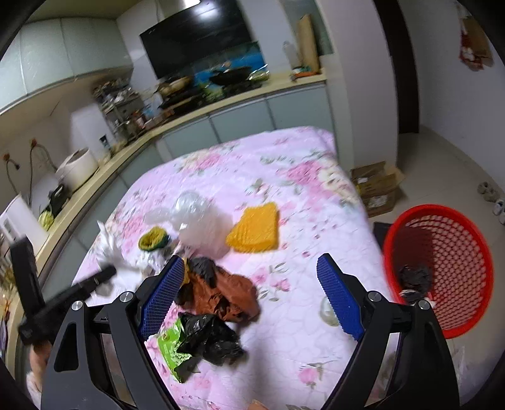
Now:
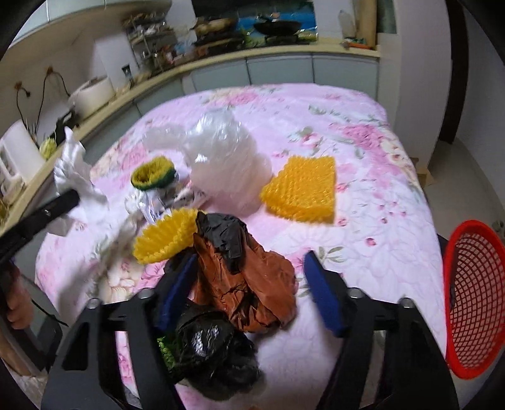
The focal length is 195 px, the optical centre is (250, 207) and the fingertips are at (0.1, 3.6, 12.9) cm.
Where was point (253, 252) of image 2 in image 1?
[221, 275]
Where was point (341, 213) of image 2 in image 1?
[284, 239]
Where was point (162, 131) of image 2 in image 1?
[156, 213]
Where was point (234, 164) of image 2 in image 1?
[204, 226]
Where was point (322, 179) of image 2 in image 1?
[266, 220]
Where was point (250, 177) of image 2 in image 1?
[217, 232]
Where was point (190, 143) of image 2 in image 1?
[174, 217]
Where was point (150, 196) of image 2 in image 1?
[155, 255]
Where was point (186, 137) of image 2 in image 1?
[171, 214]
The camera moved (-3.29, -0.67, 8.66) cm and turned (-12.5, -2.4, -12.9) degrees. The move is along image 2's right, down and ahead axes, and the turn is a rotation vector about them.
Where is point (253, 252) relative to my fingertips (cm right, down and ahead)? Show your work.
Same point in image 1: (221, 275)
Lens distortion: too large to triangulate
Estimated depth ~ 11.0 cm
Right of the camera = (x - centre x) * depth / focal length = (253 - 250) * 11.0 / 195 = 0.2 cm
Down from the camera = (y - centre y) * depth / focal length = (252 - 207) * 11.0 / 195 = 2.5 cm
From the fingertips = (right, down, depth) - fingertips = (0.2, 2.5, 11.0) - (0.1, 3.6, 12.9) = (0.1, -1.1, -1.9) cm
Would the fingertips close on that exact spot? maybe
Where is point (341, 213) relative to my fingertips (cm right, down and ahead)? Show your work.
Same point in image 1: (284, 239)
Lens distortion: too large to triangulate
Estimated depth ~ 16.0 cm
Right of the camera ~ 8.1 cm
Down from the camera ~ 0.5 cm
From the fingertips = (right, down, depth) - fingertips = (8.1, 0.5, 16.0) - (0.1, 3.6, 12.9) = (8.0, -3.1, 3.1) cm
Would the fingertips close on that exact spot? no
